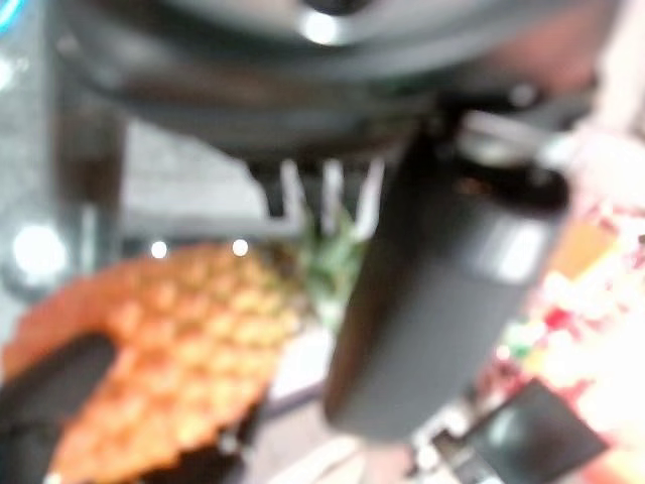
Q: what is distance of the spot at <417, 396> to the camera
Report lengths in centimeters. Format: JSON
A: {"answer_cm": 7.0}
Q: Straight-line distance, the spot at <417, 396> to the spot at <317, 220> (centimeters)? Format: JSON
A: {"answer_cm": 11.9}
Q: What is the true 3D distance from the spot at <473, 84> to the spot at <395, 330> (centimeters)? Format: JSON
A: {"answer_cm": 4.5}
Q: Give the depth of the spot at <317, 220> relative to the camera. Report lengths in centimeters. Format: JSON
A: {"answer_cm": 17.2}
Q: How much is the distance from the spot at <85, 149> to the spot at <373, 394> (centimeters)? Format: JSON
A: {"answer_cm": 19.6}
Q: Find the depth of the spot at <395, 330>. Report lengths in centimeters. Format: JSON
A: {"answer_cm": 6.2}
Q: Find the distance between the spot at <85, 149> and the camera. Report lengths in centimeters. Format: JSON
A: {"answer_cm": 16.7}
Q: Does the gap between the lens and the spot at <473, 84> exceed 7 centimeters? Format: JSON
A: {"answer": false}
